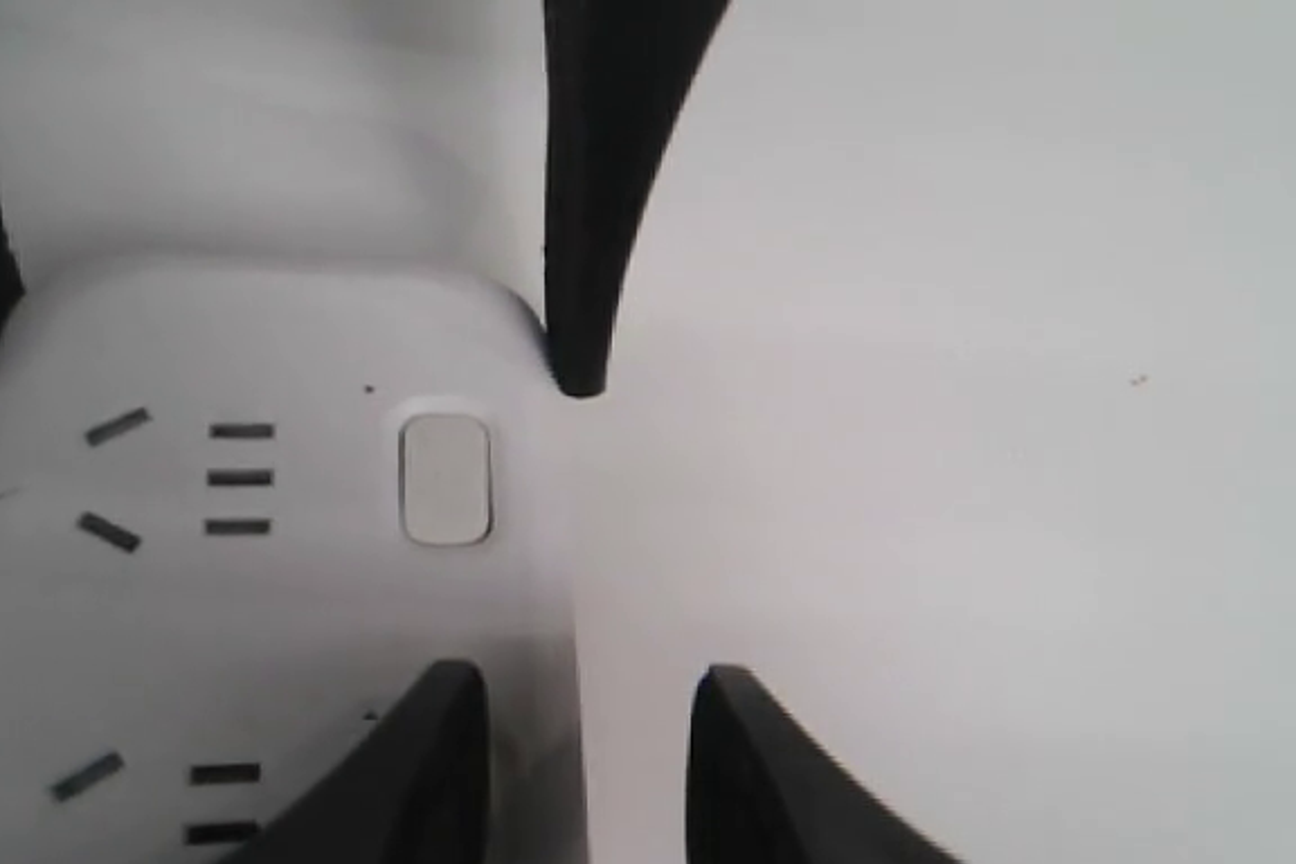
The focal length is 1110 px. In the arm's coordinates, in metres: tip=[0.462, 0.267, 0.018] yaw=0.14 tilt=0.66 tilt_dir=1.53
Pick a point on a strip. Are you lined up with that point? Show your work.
Strip: pixel (109, 763)
Going straight down, the gripper lands at: (577, 803)
Error right in the image ≈ -0.050 m
Error up in the image ≈ 0.003 m
Image right, in the arm's axes = (cos(yaw), sin(yaw)) = (cos(0.14), sin(0.14)) = (0.990, 0.140)
Image up, in the arm's axes = (-sin(yaw), cos(yaw)) = (-0.140, 0.990)
Move = error right · image right + error up · image up = -0.050 · (0.990, 0.140) + 0.003 · (-0.140, 0.990) = (-0.050, -0.004) m
New position = tip + move = (0.462, 0.267) + (-0.050, -0.004) = (0.412, 0.263) m
Distance to move = √((-0.050)² + (-0.004)²) = 0.050 m
Lined up (within 0.02 m)? 0.050 ≥ 0.02, so no
